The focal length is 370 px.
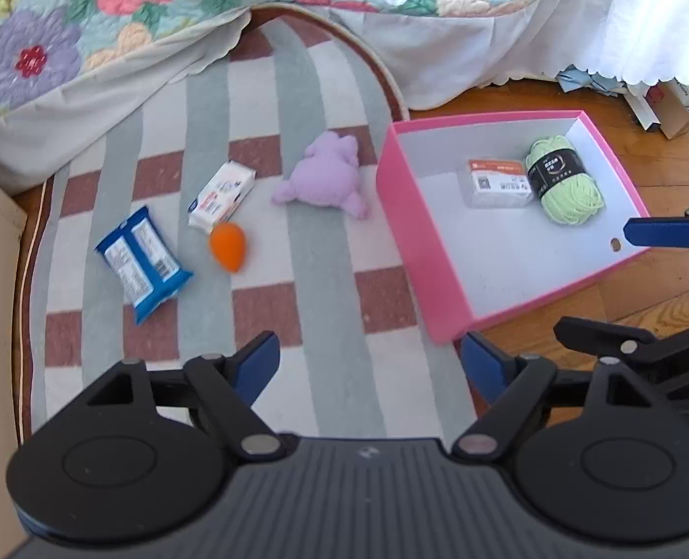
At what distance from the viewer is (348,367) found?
0.362 m

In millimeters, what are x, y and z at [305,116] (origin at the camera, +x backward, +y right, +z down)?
(-466, -56, -219)

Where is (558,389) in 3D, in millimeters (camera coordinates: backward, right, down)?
(-84, 56, 31)

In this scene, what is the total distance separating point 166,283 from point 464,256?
0.328 metres

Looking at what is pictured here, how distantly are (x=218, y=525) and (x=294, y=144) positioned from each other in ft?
1.509

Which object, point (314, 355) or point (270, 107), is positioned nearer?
point (314, 355)

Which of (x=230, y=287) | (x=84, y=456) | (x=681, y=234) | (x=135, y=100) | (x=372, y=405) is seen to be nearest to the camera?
(x=84, y=456)

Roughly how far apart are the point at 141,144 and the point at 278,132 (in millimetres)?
203

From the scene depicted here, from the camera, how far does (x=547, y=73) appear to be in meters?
0.481

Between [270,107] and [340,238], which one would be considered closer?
[340,238]

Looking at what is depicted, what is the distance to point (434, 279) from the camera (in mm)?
322

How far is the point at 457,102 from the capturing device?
19.68 inches

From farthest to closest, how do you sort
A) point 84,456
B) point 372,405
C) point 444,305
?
1. point 372,405
2. point 444,305
3. point 84,456

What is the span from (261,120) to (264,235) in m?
0.176

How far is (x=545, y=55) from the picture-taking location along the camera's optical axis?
0.450 metres

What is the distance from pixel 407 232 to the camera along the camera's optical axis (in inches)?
14.27

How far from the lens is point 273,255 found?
398mm

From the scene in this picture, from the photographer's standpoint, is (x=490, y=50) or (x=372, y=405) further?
(x=490, y=50)

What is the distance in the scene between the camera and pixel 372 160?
0.447m

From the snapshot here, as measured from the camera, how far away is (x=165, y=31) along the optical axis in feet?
1.195

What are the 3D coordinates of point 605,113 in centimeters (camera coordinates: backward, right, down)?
(-53.1, 50.5, -31.4)

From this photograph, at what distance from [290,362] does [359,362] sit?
6.8 centimetres

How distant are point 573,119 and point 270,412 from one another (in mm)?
507
